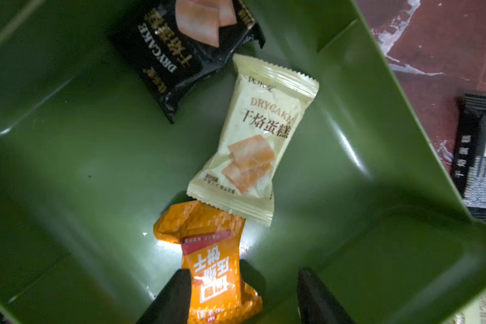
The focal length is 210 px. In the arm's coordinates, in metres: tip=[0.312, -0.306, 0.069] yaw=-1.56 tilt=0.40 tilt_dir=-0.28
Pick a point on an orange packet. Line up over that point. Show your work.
Orange packet: pixel (193, 225)
Where the gripper would land: (238, 247)
Gap right in the picture ≈ -0.026 m
Gap up in the picture ≈ 0.012 m
Picture right, in the arm's axes = (cos(yaw), sin(yaw)) = (cos(-1.56), sin(-1.56)) = (0.011, -1.000)
Picture up, in the arm's axes = (-sin(yaw), cos(yaw)) = (1.000, 0.011)
Move = gap right · picture right + gap up · picture up = -0.026 · (0.011, -1.000) + 0.012 · (1.000, 0.011) = (0.012, 0.026) m
New position = tip + move = (0.312, -0.306) + (0.012, 0.026) = (0.324, -0.280) m
Distance to move = √(0.012² + 0.026²) = 0.029 m
Lined up already (within 0.02 m)? 0.029 ≥ 0.02, so no
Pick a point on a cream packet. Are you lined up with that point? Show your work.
Cream packet: pixel (273, 95)
Where the gripper would land: (238, 247)
Gap right in the picture ≈ 0.022 m
Gap up in the picture ≈ 0.082 m
Picture right, in the arm's axes = (cos(yaw), sin(yaw)) = (cos(-1.56), sin(-1.56)) = (0.011, -1.000)
Picture up, in the arm's axes = (-sin(yaw), cos(yaw)) = (1.000, 0.011)
Move = gap right · picture right + gap up · picture up = 0.022 · (0.011, -1.000) + 0.082 · (1.000, 0.011) = (0.082, -0.021) m
New position = tip + move = (0.312, -0.306) + (0.082, -0.021) = (0.394, -0.327) m
Distance to move = √(0.082² + (-0.021)²) = 0.085 m
Lined up (within 0.02 m)? 0.085 ≥ 0.02, so no
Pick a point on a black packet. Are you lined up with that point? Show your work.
Black packet: pixel (173, 61)
Where the gripper would land: (238, 247)
Gap right in the picture ≈ -0.034 m
Gap up in the picture ≈ 0.097 m
Picture right, in the arm's axes = (cos(yaw), sin(yaw)) = (cos(-1.56), sin(-1.56)) = (0.011, -1.000)
Picture up, in the arm's axes = (-sin(yaw), cos(yaw)) = (1.000, 0.011)
Move = gap right · picture right + gap up · picture up = -0.034 · (0.011, -1.000) + 0.097 · (1.000, 0.011) = (0.097, 0.035) m
New position = tip + move = (0.312, -0.306) + (0.097, 0.035) = (0.409, -0.271) m
Distance to move = √(0.097² + 0.035²) = 0.103 m
Lined up (within 0.02 m)? 0.103 ≥ 0.02, so no
